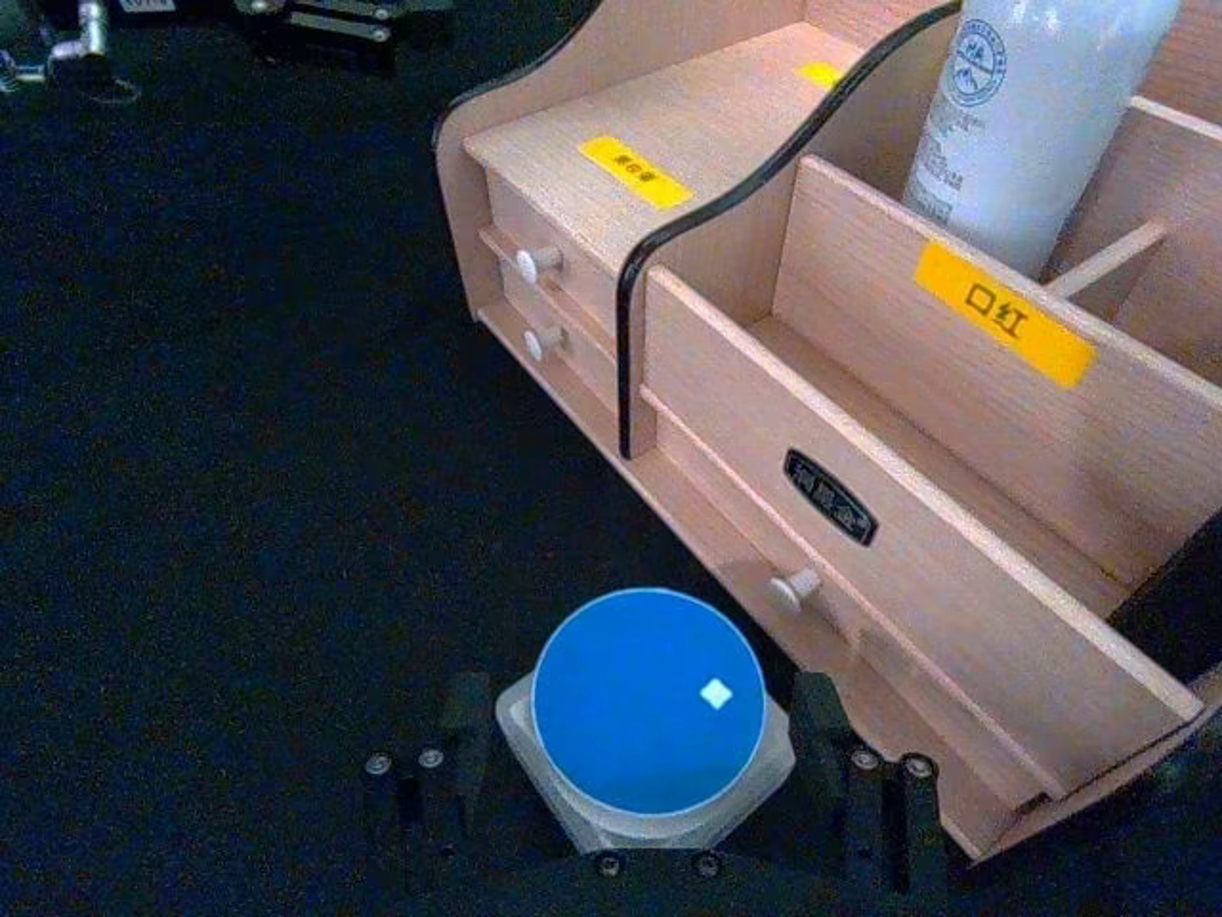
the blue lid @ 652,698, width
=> 2.1 in
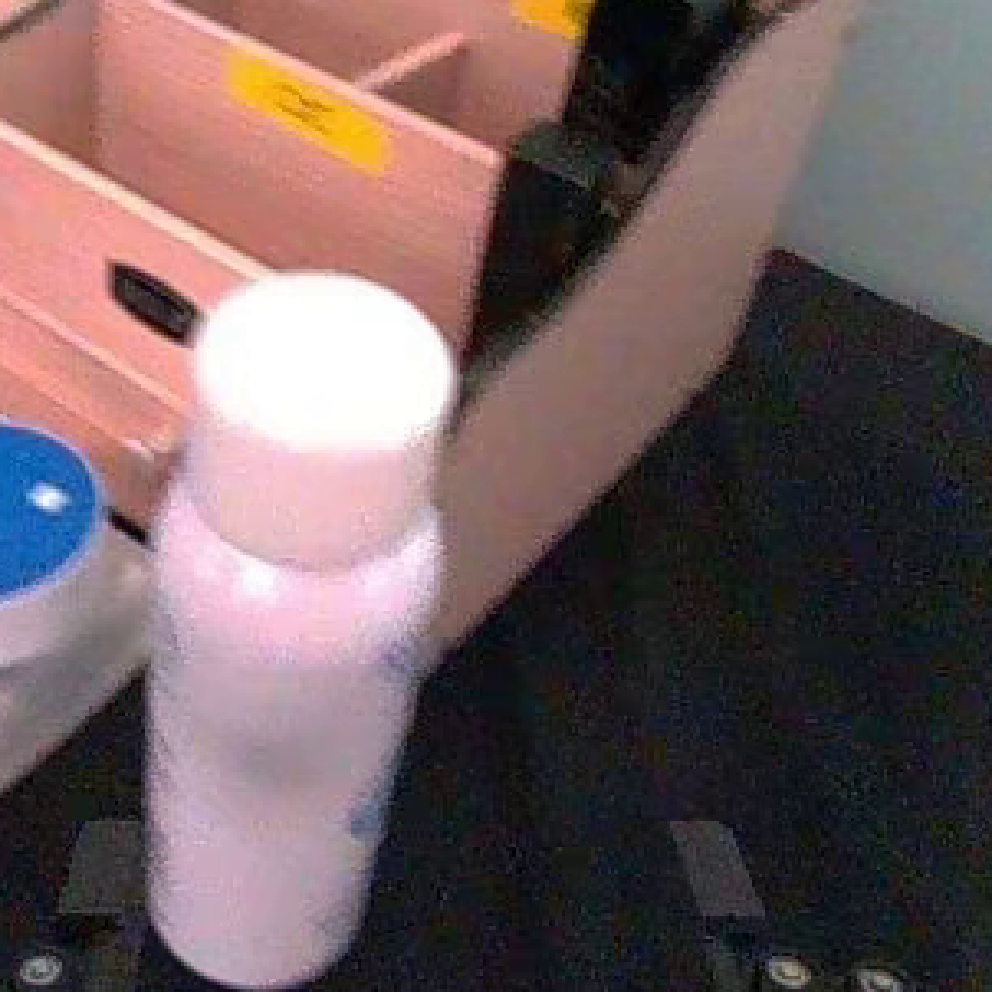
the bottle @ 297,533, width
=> 1.6 in
